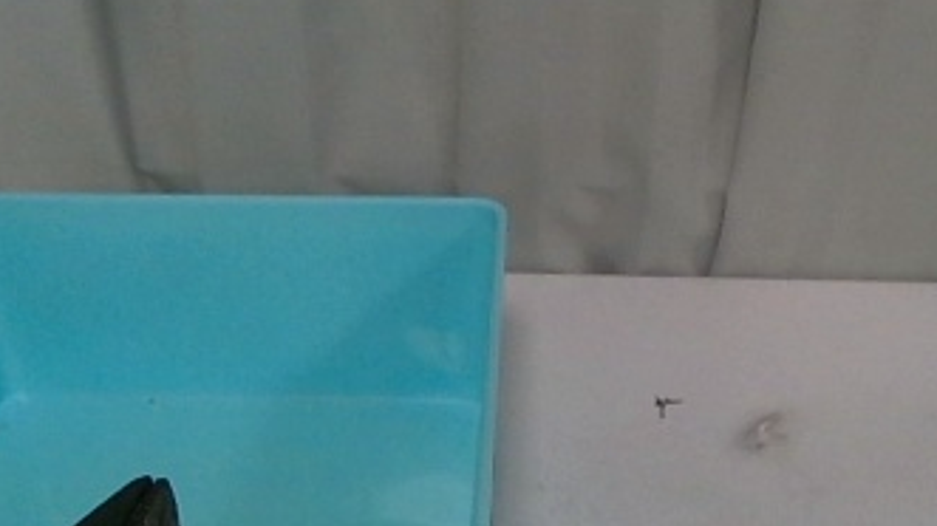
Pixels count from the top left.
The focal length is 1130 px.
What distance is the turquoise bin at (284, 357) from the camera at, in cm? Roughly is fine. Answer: around 51 cm
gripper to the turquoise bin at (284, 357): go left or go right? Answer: left
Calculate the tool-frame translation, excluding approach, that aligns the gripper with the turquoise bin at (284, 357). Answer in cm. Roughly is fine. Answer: 11 cm left, 23 cm down
